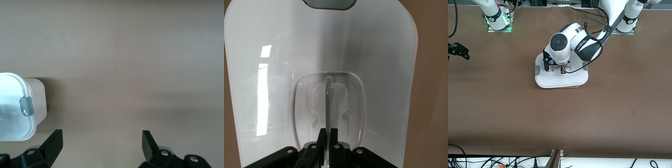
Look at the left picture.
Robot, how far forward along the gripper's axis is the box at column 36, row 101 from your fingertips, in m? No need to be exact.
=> ~0.33m
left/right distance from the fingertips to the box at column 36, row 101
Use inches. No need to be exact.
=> 11in to the left
